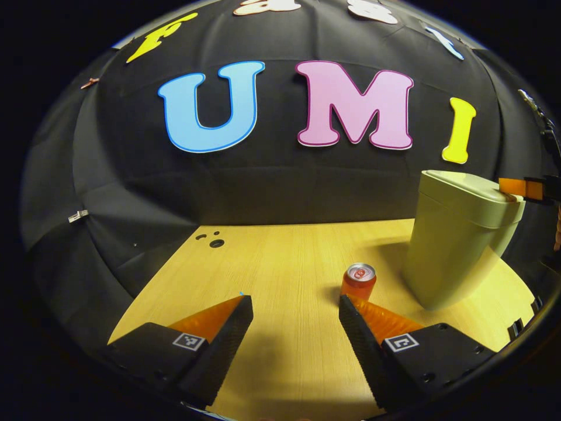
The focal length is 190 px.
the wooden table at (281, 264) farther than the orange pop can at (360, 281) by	217 millimeters
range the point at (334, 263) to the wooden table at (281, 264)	141 millimeters
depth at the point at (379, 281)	370 millimeters
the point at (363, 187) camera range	551 millimeters
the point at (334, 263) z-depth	463 millimeters
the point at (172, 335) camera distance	65 millimeters
